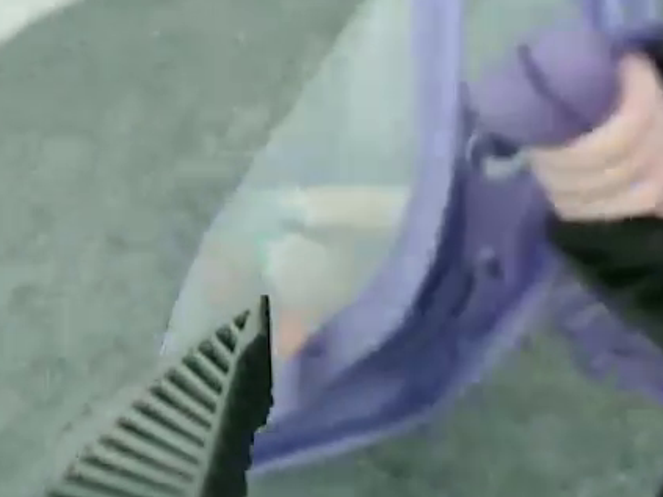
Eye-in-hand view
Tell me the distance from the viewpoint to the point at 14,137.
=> It's roughly 0.341 metres from the lens.
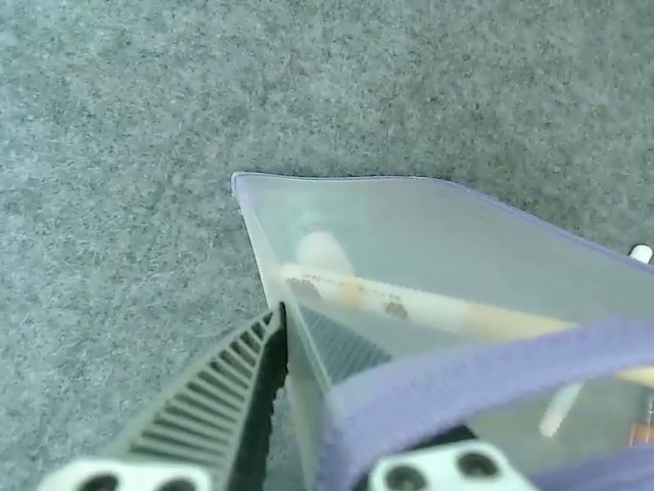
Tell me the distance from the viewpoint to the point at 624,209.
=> It's roughly 0.276 metres from the lens.
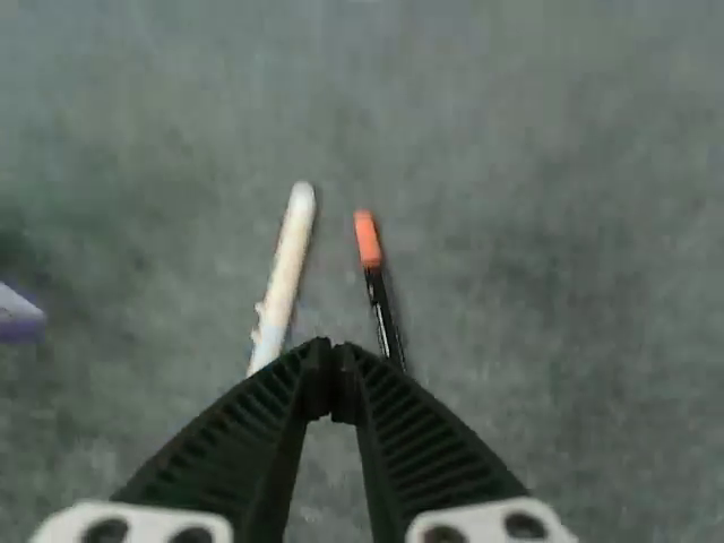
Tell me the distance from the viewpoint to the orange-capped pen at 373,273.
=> It's roughly 0.254 metres from the lens.
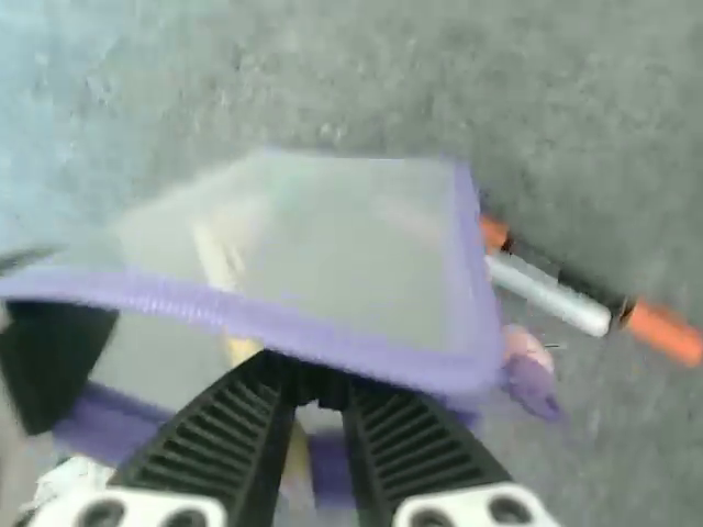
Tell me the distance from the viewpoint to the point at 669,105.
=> It's roughly 0.256 metres from the lens.
